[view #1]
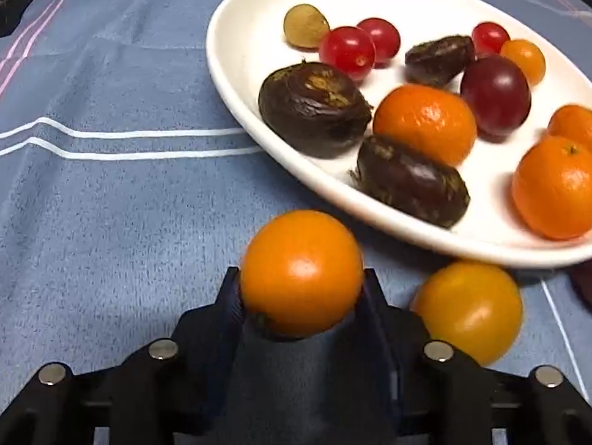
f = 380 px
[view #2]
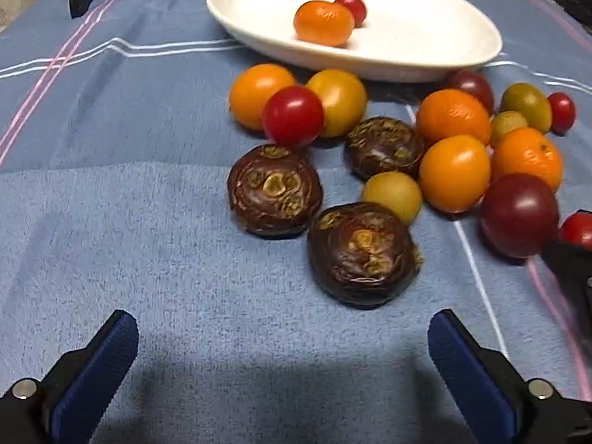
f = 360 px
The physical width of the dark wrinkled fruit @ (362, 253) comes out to 1.7 inches.
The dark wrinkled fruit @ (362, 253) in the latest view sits 5.1 inches from the camera.
